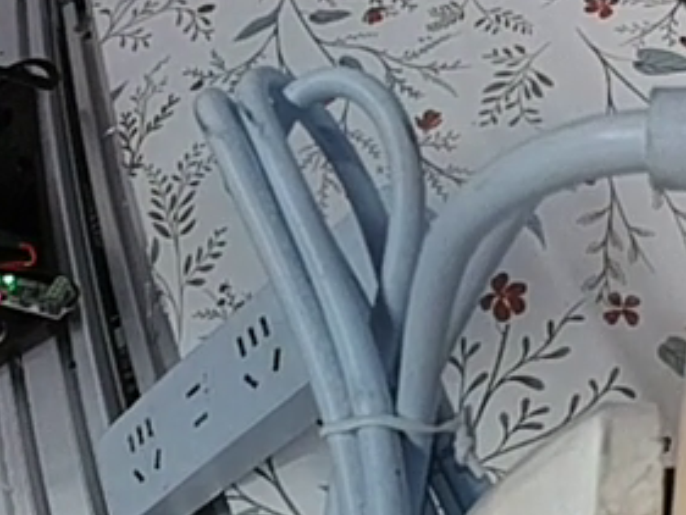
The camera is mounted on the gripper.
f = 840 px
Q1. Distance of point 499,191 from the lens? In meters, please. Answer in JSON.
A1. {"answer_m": 0.097}

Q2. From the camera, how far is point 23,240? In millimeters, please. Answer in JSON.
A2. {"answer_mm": 365}

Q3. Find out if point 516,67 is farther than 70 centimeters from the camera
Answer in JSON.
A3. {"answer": false}

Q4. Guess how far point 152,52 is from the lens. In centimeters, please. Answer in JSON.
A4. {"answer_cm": 46.3}

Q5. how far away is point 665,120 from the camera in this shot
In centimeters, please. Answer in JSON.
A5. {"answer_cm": 7.9}

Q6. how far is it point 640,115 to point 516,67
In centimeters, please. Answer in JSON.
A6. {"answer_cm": 30.4}

